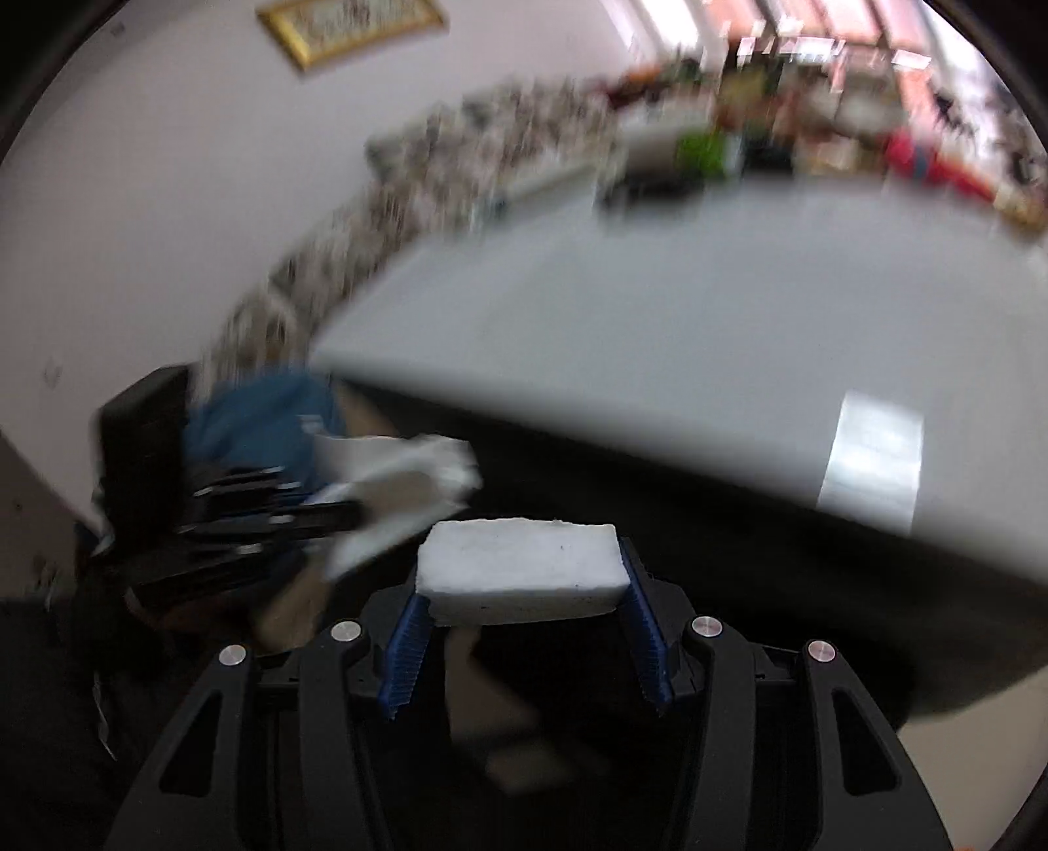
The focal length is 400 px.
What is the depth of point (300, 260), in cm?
109.7
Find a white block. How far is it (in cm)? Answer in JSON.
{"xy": [482, 571], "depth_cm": 9.8}
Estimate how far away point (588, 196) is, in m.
0.323
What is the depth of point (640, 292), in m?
0.184
